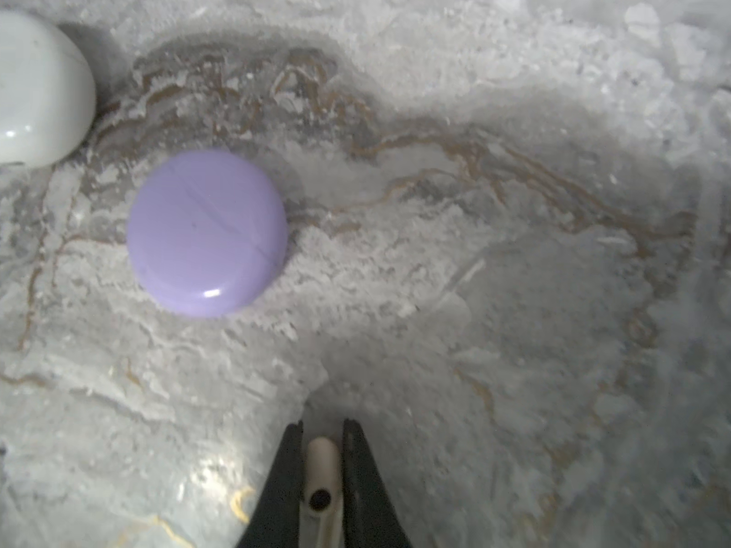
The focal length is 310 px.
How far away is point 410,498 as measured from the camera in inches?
4.01

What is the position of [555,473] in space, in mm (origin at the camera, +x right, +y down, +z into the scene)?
(58, 58, 107)

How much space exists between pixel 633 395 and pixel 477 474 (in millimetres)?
55

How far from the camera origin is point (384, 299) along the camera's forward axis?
0.11 m

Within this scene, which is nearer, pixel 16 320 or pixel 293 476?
pixel 293 476

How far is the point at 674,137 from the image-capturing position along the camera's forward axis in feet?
0.40

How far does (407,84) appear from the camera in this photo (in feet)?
0.37

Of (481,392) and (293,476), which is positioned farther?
(481,392)

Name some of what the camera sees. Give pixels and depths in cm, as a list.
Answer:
- closed lilac case (207, 232): 8.3 cm
- closed white case (12, 88): 8.0 cm

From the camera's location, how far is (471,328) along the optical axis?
108mm

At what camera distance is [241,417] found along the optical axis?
9.8 cm

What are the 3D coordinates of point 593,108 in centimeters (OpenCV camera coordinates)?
(7.9, -5.5, 11.9)

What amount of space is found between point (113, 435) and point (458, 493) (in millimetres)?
115

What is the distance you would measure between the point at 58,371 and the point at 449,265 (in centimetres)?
14.0

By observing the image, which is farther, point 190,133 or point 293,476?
point 190,133

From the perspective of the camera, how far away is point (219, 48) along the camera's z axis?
10.8cm

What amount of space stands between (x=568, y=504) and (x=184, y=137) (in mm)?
172

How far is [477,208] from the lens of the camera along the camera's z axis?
0.11m
